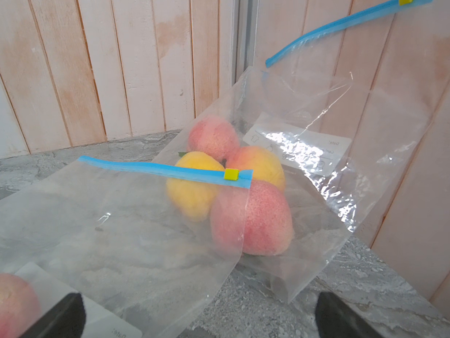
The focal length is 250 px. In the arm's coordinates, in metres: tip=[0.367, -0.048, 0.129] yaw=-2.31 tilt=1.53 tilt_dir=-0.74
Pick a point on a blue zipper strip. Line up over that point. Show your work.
Blue zipper strip: pixel (388, 7)
Going straight down, the gripper lands: below the image
Offset right in the image ≈ 0.183 m
Offset up in the image ≈ 0.217 m
Image right, in the arm's axes = (cos(yaw), sin(yaw)) = (cos(-2.31), sin(-2.31)) = (-0.674, -0.739)
Image up, in the arm's axes = (-sin(yaw), cos(yaw)) = (0.739, -0.674)
Move = offset right × image right + offset up × image up = 0.183 × (-0.674, -0.739) + 0.217 × (0.739, -0.674) = (0.037, -0.281) m
Goal = tip + move = (0.367, -0.048) + (0.037, -0.281) = (0.404, -0.329) m
Distance to move = √(0.037² + (-0.281)²) = 0.283 m
Lined up already (within 0.02 m)? 0.283 ≥ 0.02, so no
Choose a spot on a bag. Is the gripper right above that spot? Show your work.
Bag: pixel (105, 231)
Going straight down, the gripper lands: below the image
Offset right in the image ≈ -0.124 m
Offset up in the image ≈ 0.164 m
Image right, in the arm's axes = (cos(yaw), sin(yaw)) = (cos(-2.31), sin(-2.31)) = (-0.674, -0.739)
Image up, in the arm's axes = (-sin(yaw), cos(yaw)) = (0.739, -0.674)
Move = offset right × image right + offset up × image up = -0.124 × (-0.674, -0.739) + 0.164 × (0.739, -0.674) = (0.205, -0.019) m
Goal = tip + move = (0.367, -0.048) + (0.205, -0.019) = (0.572, -0.067) m
Distance to move = √(0.205² + (-0.019)²) = 0.206 m
Lined up (within 0.02 m)? 0.206 ≥ 0.02, so no
